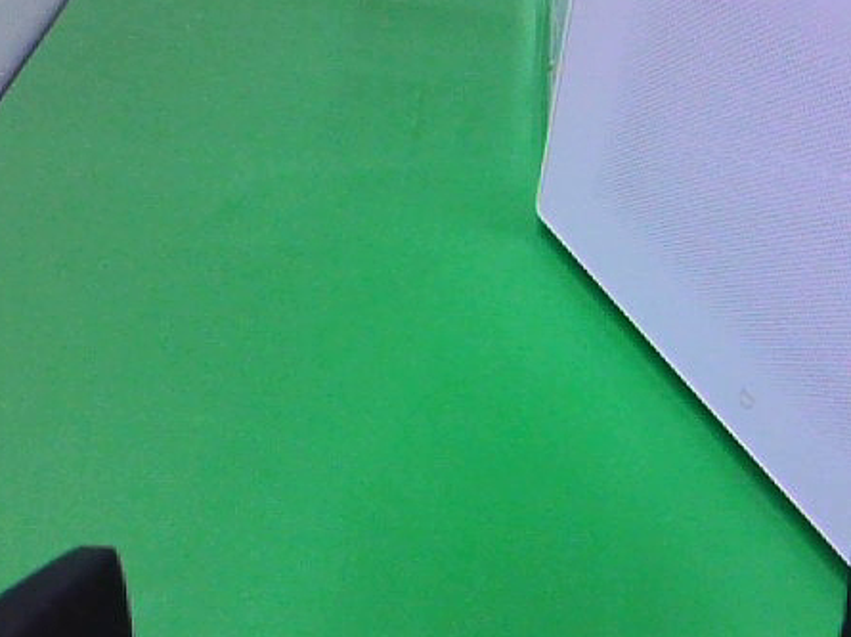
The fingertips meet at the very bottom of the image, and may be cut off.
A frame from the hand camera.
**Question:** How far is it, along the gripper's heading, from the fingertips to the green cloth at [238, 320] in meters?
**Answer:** 0.362m.

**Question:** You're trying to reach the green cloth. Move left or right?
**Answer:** Left.

